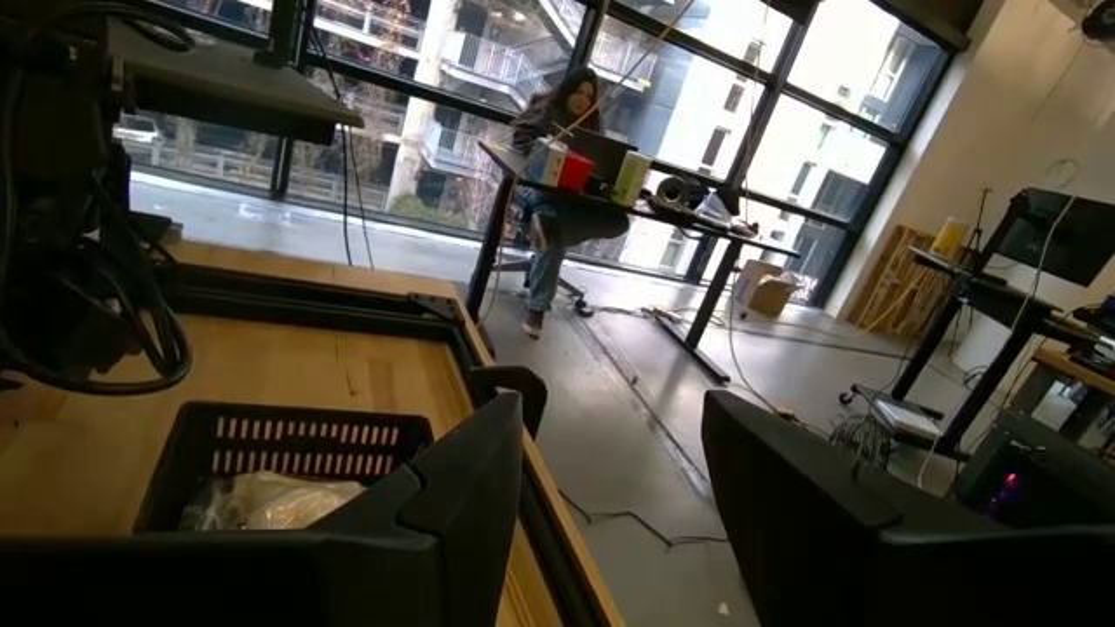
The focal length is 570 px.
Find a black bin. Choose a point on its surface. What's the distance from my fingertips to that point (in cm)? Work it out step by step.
Where the fingertips would meet: at (623, 408), depth ≈ 10.9 cm
Black bin: at (230, 438), depth ≈ 36.4 cm
Forward = object depth − fingertip depth = 36.4 − 10.9 = 25.5 cm
Right of the fingertips ≈ -23.1 cm
Down from the fingertips ≈ 6.3 cm
Total distance = √(forward² + right² + down²) = √(25.5² + (-23.1)² + 6.3²) = 35.0 cm
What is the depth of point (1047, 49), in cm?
450.7
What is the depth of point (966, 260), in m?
2.908
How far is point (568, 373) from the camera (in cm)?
260.8
